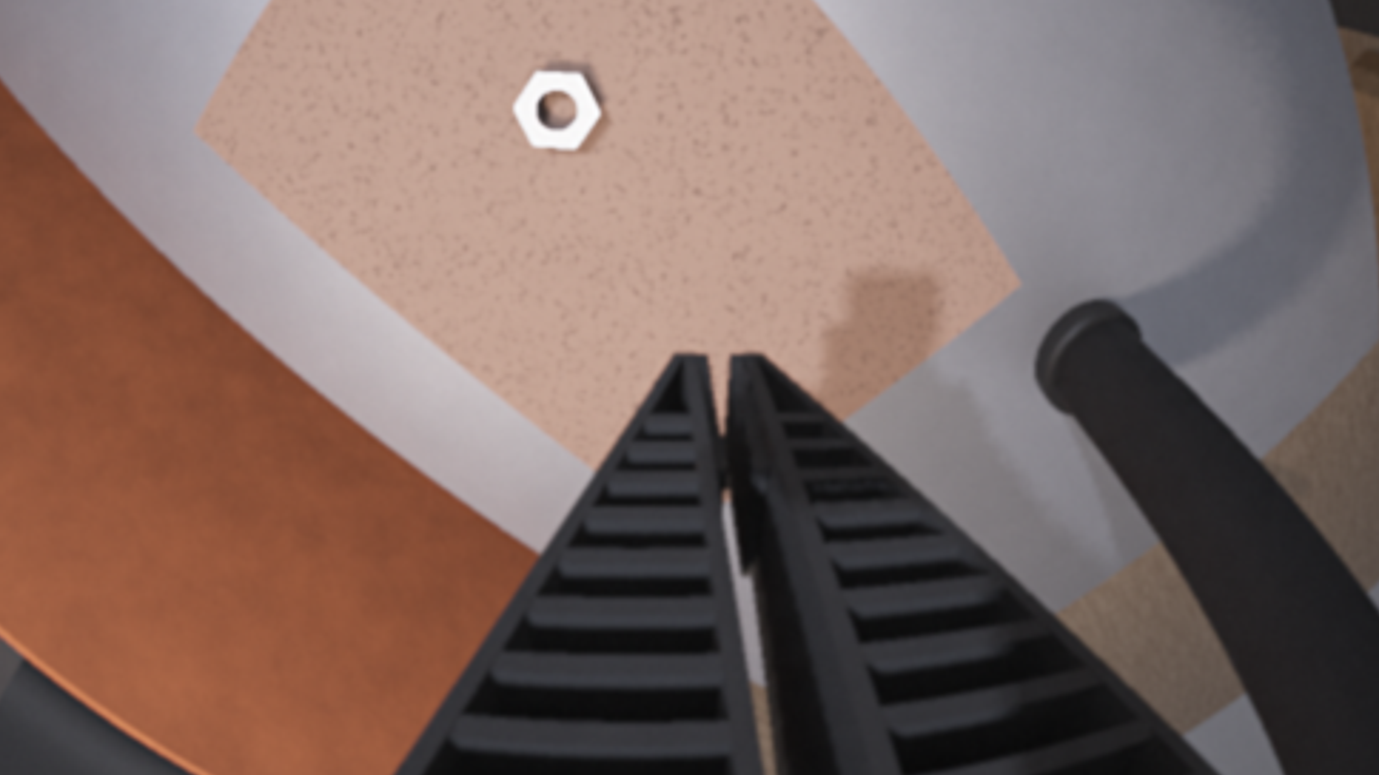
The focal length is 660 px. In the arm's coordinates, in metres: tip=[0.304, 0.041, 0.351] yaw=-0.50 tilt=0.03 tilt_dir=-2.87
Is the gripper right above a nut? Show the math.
Nut: at (542, 123)
Where the gripper would land: (676, 98)
Offset right in the picture ≈ -0.071 m
Offset up in the picture ≈ -0.012 m
Picture right, in the arm's axes = (cos(yaw), sin(yaw)) = (cos(-0.50), sin(-0.50)) = (0.878, -0.479)
Picture up, in the arm's axes = (-sin(yaw), cos(yaw)) = (0.479, 0.878)
Move = offset right × picture right + offset up × picture up = -0.071 × (0.878, -0.479) + (-0.012) × (0.479, 0.878) = (-0.068, 0.023) m
Goal = tip + move = (0.304, 0.041) + (-0.068, 0.023) = (0.236, 0.064) m
Distance to move = √((-0.068)² + 0.023²) = 0.072 m
Lined up (within 0.02 m)? 0.072 ≥ 0.02, so no
